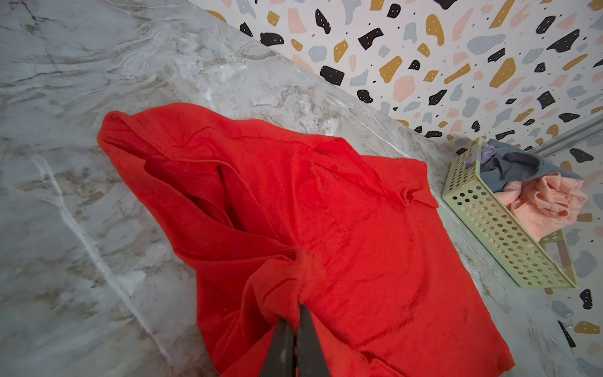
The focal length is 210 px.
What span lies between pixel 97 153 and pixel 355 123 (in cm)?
41.0

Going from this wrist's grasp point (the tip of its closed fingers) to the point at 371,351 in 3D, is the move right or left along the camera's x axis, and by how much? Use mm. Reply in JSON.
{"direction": "right", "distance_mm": 87}

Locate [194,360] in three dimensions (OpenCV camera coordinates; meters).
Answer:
(-0.087, 0.127, 0.176)

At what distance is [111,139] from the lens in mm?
202

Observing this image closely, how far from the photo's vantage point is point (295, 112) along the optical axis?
1.213ft

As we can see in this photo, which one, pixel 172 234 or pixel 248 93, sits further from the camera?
pixel 248 93

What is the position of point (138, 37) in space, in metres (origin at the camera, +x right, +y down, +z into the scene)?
(-0.214, -0.201, 0.285)

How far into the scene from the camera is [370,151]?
1.406ft

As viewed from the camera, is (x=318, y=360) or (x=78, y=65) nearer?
(x=318, y=360)

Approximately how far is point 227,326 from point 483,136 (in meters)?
0.778

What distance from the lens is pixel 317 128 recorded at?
0.380 m

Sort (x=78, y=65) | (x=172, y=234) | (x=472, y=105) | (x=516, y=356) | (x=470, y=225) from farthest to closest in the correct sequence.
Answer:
1. (x=472, y=105)
2. (x=470, y=225)
3. (x=516, y=356)
4. (x=78, y=65)
5. (x=172, y=234)

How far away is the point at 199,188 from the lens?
219 mm

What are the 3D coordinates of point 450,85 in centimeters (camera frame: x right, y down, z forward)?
(35.6, -24.5, 49.4)

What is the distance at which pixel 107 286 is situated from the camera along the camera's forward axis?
0.560 feet

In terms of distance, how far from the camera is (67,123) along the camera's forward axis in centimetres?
20.5

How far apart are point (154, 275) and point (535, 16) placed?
69.9 cm

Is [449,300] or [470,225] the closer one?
[449,300]

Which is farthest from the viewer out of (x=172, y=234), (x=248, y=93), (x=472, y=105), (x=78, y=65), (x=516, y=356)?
(x=472, y=105)

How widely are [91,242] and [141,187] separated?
0.055 metres

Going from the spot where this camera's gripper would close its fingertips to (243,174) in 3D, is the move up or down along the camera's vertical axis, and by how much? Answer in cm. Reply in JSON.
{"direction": "up", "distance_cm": 7.6}

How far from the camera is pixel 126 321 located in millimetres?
167

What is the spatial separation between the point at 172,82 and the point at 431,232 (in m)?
0.486

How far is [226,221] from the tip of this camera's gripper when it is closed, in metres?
0.146

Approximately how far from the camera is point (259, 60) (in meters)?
0.385

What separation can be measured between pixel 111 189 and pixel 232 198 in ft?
0.360

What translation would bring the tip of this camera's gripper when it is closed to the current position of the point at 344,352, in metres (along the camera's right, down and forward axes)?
(0.051, 0.103, 0.130)
